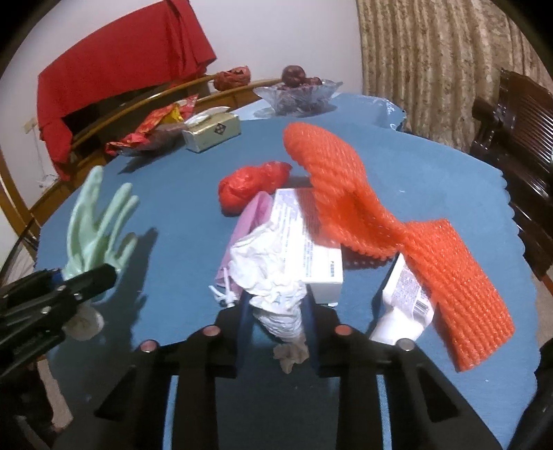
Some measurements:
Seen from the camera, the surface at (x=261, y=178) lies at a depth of 223 millimeters.
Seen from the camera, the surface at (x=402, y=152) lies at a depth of 286 millimeters.
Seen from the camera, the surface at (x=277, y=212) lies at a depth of 177 millimeters.
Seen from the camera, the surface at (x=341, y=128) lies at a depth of 375 millimeters.
